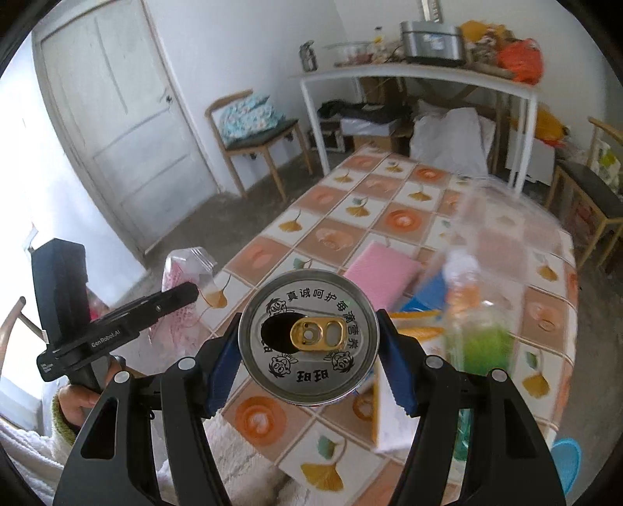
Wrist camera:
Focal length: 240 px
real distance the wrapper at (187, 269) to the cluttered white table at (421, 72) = 100.6 centimetres
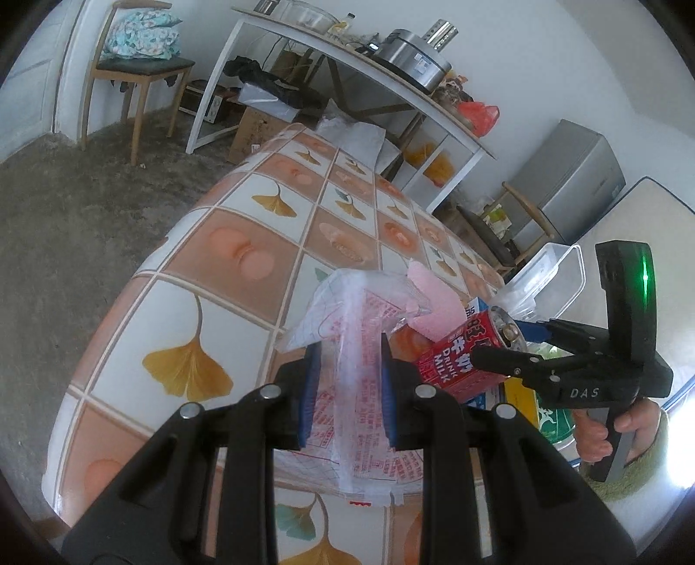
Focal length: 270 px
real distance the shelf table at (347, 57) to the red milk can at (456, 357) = 101.4 centimetres
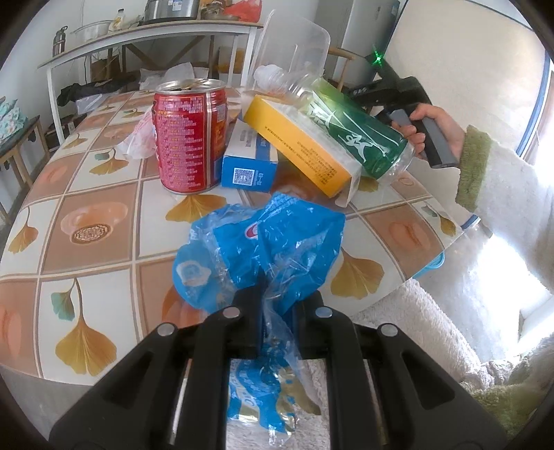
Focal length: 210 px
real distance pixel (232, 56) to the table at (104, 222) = 156.5 centimetres
